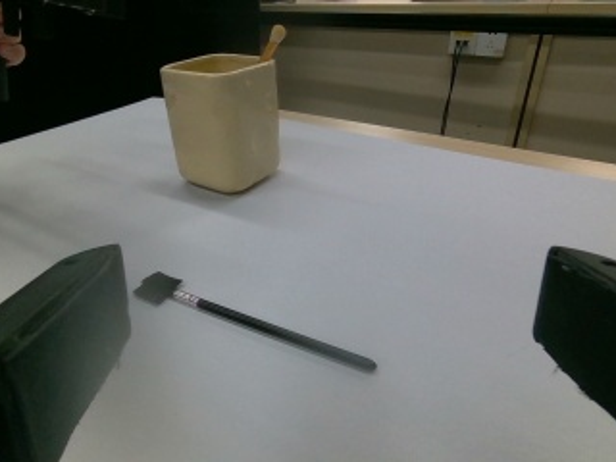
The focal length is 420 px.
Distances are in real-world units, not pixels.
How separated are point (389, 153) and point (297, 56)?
53.49 inches

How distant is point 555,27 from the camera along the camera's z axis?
0.94 metres

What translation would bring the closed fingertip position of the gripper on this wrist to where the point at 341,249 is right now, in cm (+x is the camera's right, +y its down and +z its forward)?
(2.0, 0.5, 19.7)

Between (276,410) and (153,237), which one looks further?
(153,237)

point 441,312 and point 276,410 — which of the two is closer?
point 276,410

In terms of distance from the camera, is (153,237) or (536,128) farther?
(536,128)

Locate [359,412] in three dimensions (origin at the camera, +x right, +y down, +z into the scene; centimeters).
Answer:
(2.4, 8.6, 19.8)

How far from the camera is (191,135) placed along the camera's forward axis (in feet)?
1.20

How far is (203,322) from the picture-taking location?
0.25 meters

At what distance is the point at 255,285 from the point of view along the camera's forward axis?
27.8cm

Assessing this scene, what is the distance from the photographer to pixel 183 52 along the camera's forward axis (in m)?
1.16

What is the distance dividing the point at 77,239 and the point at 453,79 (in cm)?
138.9

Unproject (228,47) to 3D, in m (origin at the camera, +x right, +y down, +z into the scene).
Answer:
(-0.252, -0.576, 1.297)

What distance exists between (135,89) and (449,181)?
0.93 m

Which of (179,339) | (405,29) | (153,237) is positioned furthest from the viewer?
(405,29)

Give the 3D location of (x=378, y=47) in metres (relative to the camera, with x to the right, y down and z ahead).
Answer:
(0.248, -0.655, 1.496)

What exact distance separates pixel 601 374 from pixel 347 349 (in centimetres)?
15.7

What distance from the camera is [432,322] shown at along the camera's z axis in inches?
9.68

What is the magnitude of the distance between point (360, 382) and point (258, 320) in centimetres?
7.1

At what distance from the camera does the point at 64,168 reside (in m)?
0.45

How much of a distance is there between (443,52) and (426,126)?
0.827 ft

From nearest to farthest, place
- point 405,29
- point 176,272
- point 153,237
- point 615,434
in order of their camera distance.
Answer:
point 615,434, point 176,272, point 153,237, point 405,29

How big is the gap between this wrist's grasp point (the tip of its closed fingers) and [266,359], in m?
0.13

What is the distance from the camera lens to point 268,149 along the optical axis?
0.39 meters

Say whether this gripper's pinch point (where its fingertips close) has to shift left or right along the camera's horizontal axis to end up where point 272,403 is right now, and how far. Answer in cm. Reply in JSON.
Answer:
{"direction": "left", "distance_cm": 2.2}

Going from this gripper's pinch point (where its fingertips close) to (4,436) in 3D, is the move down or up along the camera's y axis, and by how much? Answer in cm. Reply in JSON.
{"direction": "down", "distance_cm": 1.8}

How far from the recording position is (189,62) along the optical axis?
38.5 centimetres
